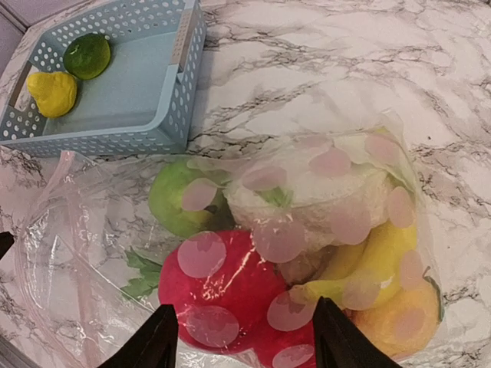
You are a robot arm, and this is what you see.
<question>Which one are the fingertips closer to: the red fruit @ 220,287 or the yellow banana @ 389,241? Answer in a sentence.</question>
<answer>It's the red fruit that's closer.</answer>
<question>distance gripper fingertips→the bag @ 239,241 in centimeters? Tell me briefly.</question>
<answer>Estimated at 3.8 centimeters.</answer>
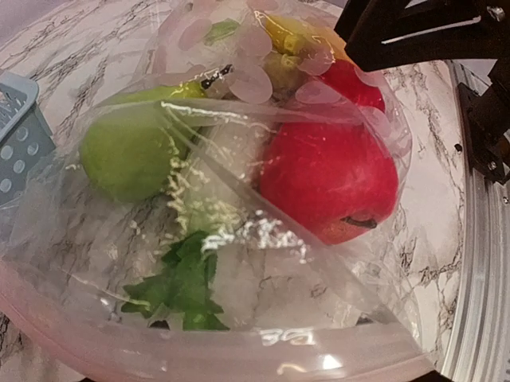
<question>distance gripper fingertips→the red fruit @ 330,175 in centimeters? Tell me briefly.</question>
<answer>Estimated at 7.3 centimeters.</answer>
